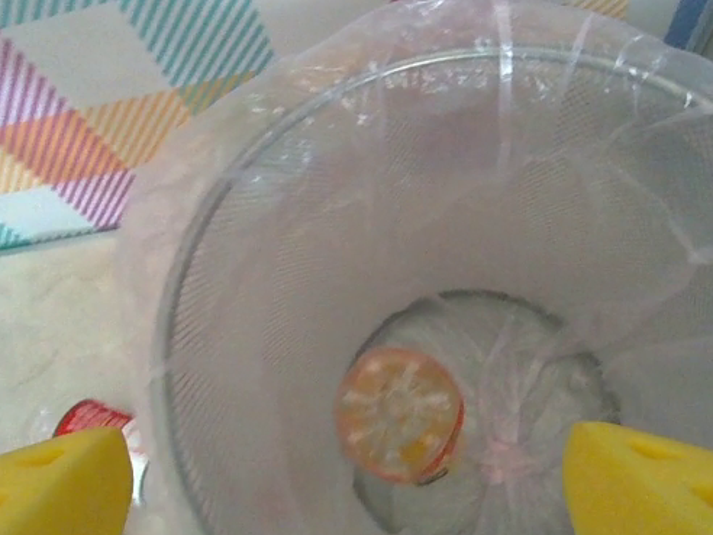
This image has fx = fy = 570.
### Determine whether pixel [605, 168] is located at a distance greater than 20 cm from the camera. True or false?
True.

